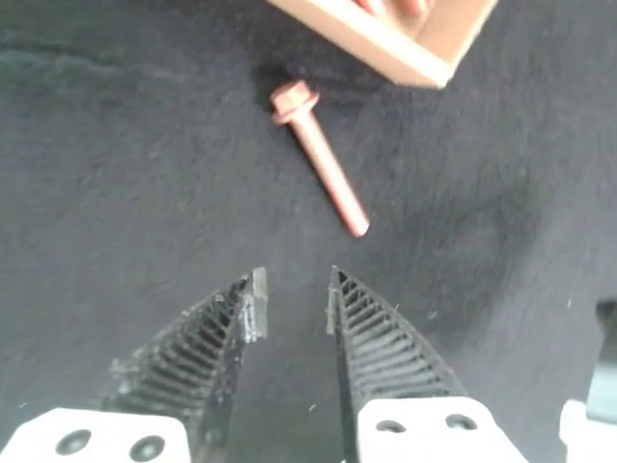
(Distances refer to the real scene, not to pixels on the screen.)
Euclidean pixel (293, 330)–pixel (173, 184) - 86 mm.
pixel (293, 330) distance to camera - 203 mm.
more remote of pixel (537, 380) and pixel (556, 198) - Pixel (537, 380).
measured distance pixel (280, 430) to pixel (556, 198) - 175 mm.
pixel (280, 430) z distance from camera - 220 mm.
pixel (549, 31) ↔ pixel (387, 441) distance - 185 mm.
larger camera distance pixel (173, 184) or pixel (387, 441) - Pixel (173, 184).
